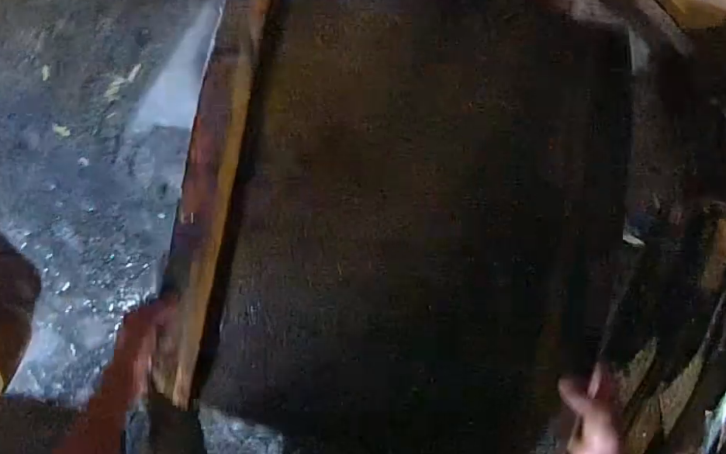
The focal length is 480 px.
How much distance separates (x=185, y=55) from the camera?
96.6 centimetres

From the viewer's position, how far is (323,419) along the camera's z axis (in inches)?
24.24

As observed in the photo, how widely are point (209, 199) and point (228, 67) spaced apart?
0.515 feet

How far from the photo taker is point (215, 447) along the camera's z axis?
3.525 feet

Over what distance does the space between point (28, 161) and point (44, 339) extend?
0.445 meters

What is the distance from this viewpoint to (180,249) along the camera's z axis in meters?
0.525

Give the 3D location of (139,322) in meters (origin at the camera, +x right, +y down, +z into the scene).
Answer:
(-0.257, 0.122, 0.520)

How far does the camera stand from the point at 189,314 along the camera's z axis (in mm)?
512

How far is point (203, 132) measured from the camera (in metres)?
0.531

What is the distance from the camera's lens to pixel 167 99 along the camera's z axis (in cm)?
98.0

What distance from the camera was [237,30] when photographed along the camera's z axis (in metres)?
0.514

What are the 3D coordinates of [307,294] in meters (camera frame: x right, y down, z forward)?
(-0.065, 0.083, 0.579)

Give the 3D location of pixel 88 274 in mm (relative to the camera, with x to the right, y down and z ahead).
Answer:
(-631, 133, 993)

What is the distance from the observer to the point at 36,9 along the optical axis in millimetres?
840
